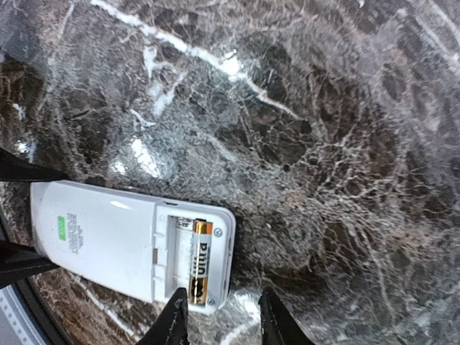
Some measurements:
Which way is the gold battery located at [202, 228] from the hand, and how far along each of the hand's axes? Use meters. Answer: 0.010 to the left, 0.020 up and 0.023 forward
